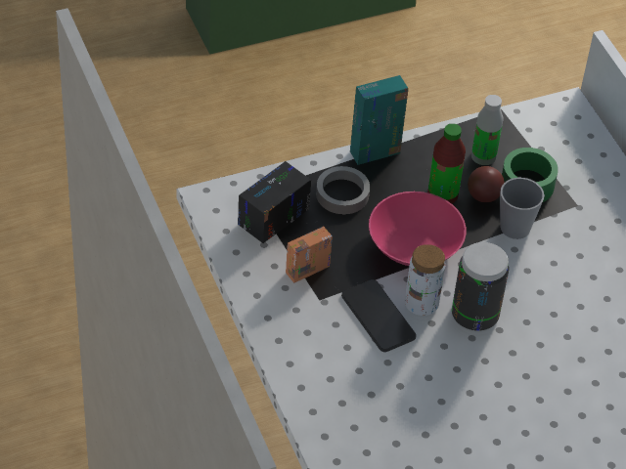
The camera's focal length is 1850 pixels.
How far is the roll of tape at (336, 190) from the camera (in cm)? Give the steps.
Actual size ≈ 9.6 cm
Opposite edges: (316, 190), (369, 190)
Apparent size = 369 - 316 = 53 px
Distance = focal length * actual size / apparent size = 1850 * 9.6 / 53 = 335.1 cm
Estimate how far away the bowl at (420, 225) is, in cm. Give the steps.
Actual size ≈ 16.8 cm
Opposite edges: (371, 234), (462, 219)
Apparent size = sqrt((462 - 371)^2 + (234 - 219)^2) = 92 px
Distance = focal length * actual size / apparent size = 1850 * 16.8 / 92 = 337.8 cm
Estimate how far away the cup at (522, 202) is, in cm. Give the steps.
Actual size ≈ 10.8 cm
Opposite edges: (522, 178), (522, 237)
Apparent size = 237 - 178 = 59 px
Distance = focal length * actual size / apparent size = 1850 * 10.8 / 59 = 338.6 cm
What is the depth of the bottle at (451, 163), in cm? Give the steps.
Actual size ≈ 5.4 cm
Opposite edges: (433, 160), (463, 165)
Apparent size = sqrt((463 - 433)^2 + (165 - 160)^2) = 30 px
Distance = focal length * actual size / apparent size = 1850 * 5.4 / 30 = 333.0 cm
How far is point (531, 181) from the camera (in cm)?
331.7
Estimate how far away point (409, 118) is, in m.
4.86
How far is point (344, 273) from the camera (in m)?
3.27
